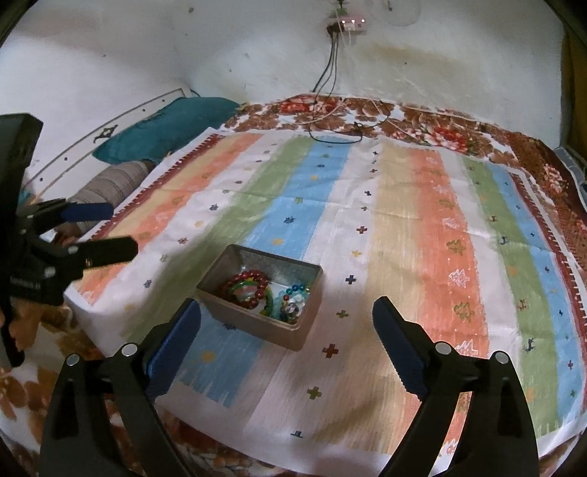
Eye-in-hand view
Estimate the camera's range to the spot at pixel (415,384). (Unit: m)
Approximately 0.064 m.
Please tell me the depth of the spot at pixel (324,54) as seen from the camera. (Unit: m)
Approximately 0.795 m.
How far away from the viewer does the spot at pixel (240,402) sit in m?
Approximately 0.211 m.
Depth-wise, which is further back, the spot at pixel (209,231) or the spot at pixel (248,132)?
The spot at pixel (248,132).
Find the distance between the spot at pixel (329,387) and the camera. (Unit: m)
Approximately 0.223 m.
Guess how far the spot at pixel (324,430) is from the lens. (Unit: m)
Approximately 0.182 m.
